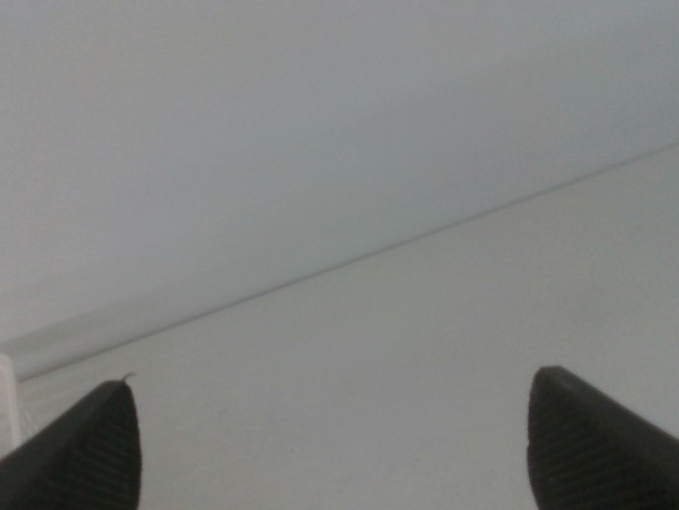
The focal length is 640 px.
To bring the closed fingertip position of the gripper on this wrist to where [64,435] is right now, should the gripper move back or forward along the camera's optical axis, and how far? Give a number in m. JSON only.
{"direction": "back", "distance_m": 0.027}

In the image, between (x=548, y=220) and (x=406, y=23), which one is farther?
(x=548, y=220)

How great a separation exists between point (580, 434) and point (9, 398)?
440 mm

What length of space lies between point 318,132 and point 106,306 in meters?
0.259

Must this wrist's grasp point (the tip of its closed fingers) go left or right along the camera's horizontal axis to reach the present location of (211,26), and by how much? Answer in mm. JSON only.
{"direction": "left", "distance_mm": 93}

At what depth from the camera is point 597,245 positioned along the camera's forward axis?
2.179 feet

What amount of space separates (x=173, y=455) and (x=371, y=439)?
6.71 inches

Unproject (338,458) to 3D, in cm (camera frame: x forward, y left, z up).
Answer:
(52.7, 0.1, -16.7)

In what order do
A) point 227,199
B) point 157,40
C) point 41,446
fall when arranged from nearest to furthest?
point 41,446, point 157,40, point 227,199

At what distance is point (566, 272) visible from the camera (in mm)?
645

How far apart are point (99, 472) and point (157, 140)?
1.460 ft

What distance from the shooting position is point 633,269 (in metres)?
0.637

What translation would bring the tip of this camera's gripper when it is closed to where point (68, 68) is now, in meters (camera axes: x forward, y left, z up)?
(0.326, 0.190, 0.162)

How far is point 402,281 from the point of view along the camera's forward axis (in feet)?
2.158

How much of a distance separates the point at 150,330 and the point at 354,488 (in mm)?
268

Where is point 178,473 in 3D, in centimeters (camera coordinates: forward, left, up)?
(53.3, 13.4, -18.3)

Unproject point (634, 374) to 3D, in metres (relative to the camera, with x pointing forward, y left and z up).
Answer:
(0.554, -0.249, -0.101)

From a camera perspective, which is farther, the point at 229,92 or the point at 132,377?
the point at 132,377

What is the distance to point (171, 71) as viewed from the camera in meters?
0.476

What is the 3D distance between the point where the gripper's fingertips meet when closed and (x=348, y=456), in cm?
42.9

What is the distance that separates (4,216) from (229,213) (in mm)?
185

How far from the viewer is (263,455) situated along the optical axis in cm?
53.7

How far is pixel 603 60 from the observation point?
640 mm

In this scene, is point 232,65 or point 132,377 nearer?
point 232,65

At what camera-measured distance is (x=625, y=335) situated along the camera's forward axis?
0.584 metres

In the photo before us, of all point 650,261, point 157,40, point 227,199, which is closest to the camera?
point 157,40

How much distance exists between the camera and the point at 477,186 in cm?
69.3
